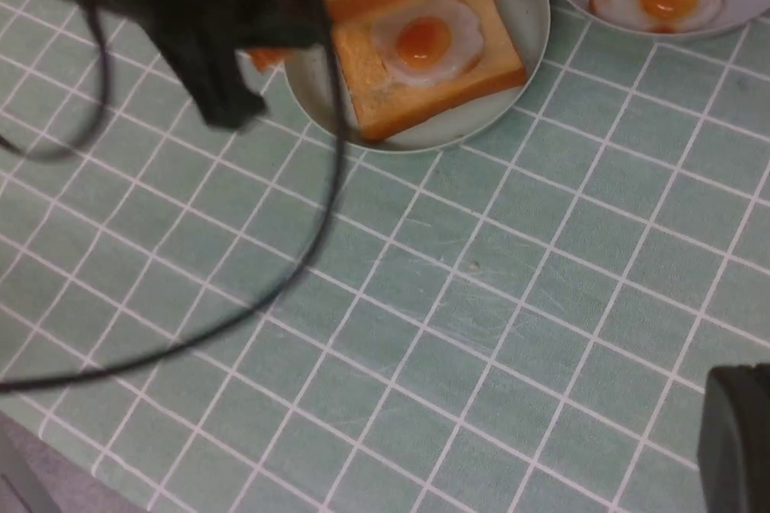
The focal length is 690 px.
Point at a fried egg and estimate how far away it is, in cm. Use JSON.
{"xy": [425, 39], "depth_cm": 46.1}
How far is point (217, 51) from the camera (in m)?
0.29
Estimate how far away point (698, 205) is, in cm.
42.3
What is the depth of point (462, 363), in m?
0.42
